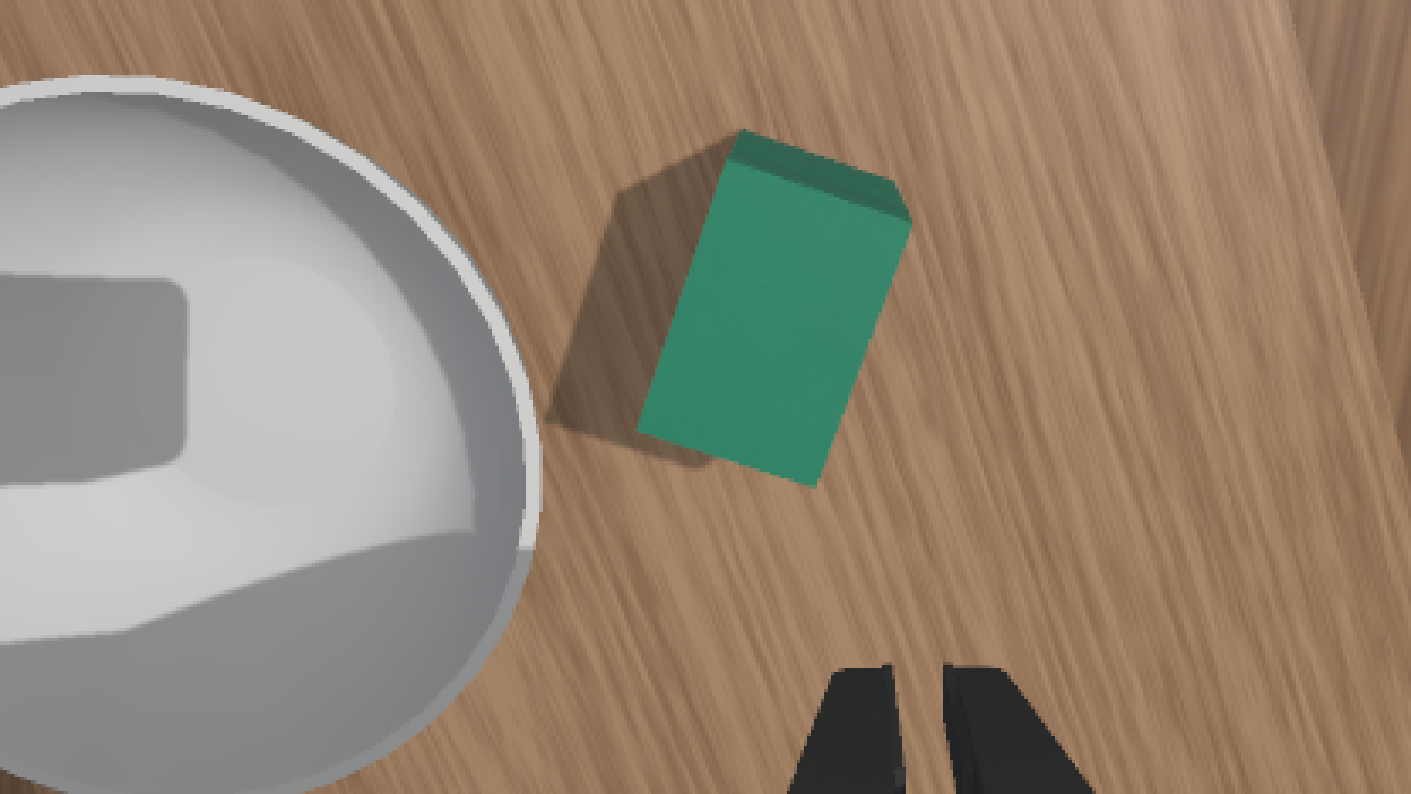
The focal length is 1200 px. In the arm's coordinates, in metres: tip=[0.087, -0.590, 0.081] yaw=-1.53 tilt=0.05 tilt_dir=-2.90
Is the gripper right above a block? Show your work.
Block: at (778, 310)
Spot straight below the gripper: (859, 314)
Error right in the image: about -0.017 m
Error up in the image: about 0.015 m
Image right, in the arm's axes = (cos(yaw), sin(yaw)) = (cos(-1.53), sin(-1.53)) = (0.041, -0.999)
Image up, in the arm's axes = (-sin(yaw), cos(yaw)) = (0.999, 0.041)
Move = error right * image right + error up * image up = -0.017 * (0.041, -0.999) + 0.015 * (0.999, 0.041) = (0.014, 0.018) m
New position = tip + move = (0.087, -0.590) + (0.014, 0.018) = (0.101, -0.572) m
Length of the move = sqrt(0.014^2 + 0.018^2) = 0.023 m
Lined up (within 0.02 m)? 0.023 >= 0.02, so no
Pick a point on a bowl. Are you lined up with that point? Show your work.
Bowl: at (147, 442)
Spot straight below the gripper: (859, 314)
Error right in the image: about -0.165 m
Error up in the image: about -0.026 m
Image right, in the arm's axes = (cos(yaw), sin(yaw)) = (cos(-1.53), sin(-1.53)) = (0.041, -0.999)
Image up, in the arm's axes = (-sin(yaw), cos(yaw)) = (0.999, 0.041)
Move = error right * image right + error up * image up = -0.165 * (0.041, -0.999) + (-0.026) * (0.999, 0.041) = (-0.033, 0.164) m
New position = tip + move = (0.087, -0.590) + (-0.033, 0.164) = (0.054, -0.426) m
Length of the move = sqrt((-0.033)^2 + 0.164^2) = 0.167 m
Lined up (within 0.02 m)? 0.167 >= 0.02, so no
